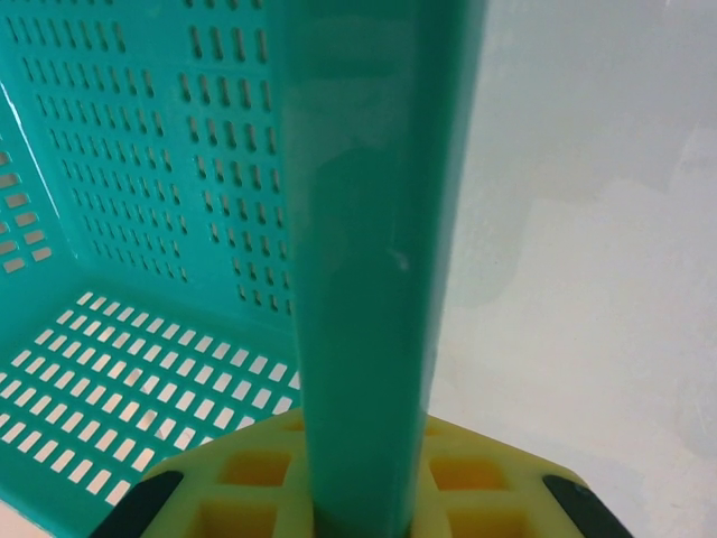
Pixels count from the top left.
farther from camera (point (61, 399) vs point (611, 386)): point (61, 399)
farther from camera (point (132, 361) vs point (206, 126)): point (132, 361)
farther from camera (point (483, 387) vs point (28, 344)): point (28, 344)
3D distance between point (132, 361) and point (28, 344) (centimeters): 5.7
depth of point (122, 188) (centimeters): 19.7
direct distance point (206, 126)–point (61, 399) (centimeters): 13.5
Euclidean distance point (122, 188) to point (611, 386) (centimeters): 21.3
